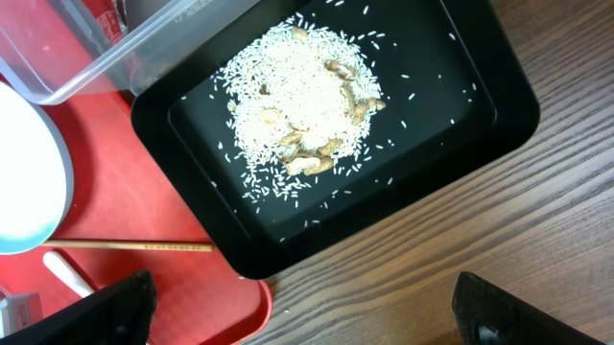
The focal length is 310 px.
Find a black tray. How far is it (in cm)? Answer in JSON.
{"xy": [442, 149], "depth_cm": 26.6}
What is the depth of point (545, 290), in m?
0.289
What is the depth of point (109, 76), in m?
0.200
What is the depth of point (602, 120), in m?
0.248
